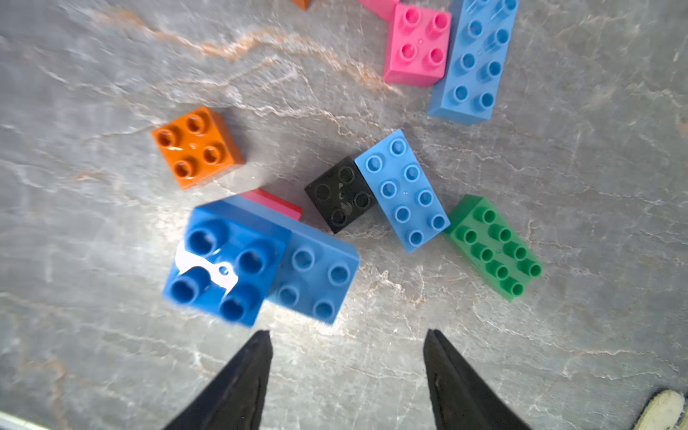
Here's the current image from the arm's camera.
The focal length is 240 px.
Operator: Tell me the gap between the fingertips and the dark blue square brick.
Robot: 5.5 cm
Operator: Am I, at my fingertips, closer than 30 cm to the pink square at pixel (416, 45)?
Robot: Yep
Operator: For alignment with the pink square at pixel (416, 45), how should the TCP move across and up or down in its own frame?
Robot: 3.8 cm to the right; 10.4 cm up
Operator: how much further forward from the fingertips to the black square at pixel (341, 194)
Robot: 6.5 cm
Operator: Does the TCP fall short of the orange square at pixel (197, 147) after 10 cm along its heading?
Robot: Nope
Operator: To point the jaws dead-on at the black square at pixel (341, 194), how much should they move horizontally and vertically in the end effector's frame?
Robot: 0.4 cm to the left; 3.3 cm up
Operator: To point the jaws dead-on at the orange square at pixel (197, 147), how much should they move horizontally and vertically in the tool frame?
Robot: 8.0 cm to the left; 5.8 cm up
